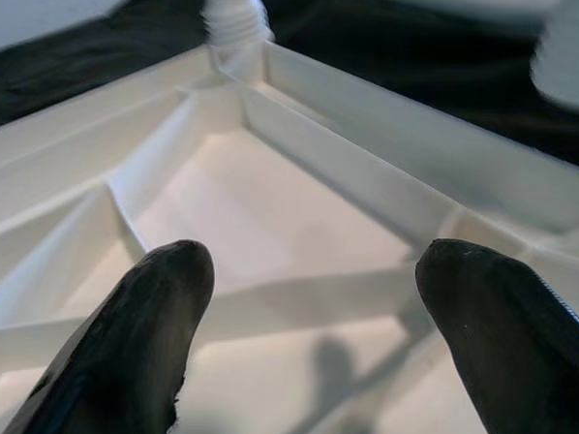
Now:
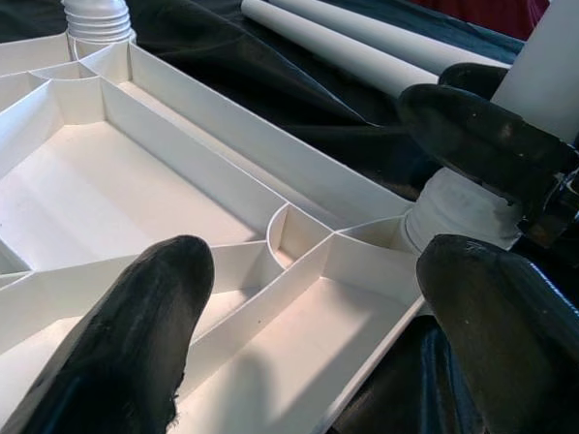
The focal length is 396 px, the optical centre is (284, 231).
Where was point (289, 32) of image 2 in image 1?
out of view
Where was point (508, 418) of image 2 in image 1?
on the gripper
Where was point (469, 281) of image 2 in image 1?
on the gripper
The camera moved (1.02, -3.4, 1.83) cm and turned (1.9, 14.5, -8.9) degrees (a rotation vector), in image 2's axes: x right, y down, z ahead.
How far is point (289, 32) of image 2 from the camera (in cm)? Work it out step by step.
Match in image 1: out of view, so can't triangulate
Depth ≈ 42.0 cm
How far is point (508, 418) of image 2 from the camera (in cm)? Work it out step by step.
Match in image 1: it moves with the camera, so can't triangulate
Depth ≈ 7.0 cm
